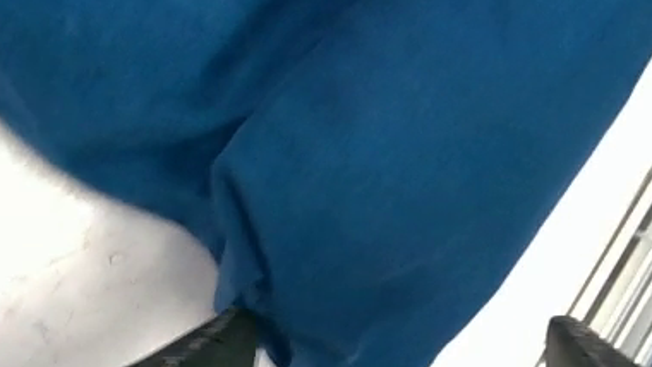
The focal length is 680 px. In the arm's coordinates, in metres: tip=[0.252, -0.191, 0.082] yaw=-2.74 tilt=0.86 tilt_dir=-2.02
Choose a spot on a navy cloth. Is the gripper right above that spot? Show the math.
Navy cloth: pixel (344, 54)
Where the gripper would land: (349, 302)
Offset right in the picture ≈ 0.004 m
Offset up in the picture ≈ 0.057 m
Picture right, in the arm's axes = (cos(yaw), sin(yaw)) = (cos(-2.74), sin(-2.74)) = (-0.920, -0.391)
Picture up, in the arm's axes = (-sin(yaw), cos(yaw)) = (0.391, -0.920)
Move = offset right · picture right + offset up · picture up = 0.004 · (-0.920, -0.391) + 0.057 · (0.391, -0.920) = (0.019, -0.054) m
Goal = tip + move = (0.252, -0.191) + (0.019, -0.054) = (0.271, -0.245) m
Length of the move = √(0.019² + (-0.054)²) = 0.057 m
Lined up (within 0.02 m)? 0.057 ≥ 0.02, so no
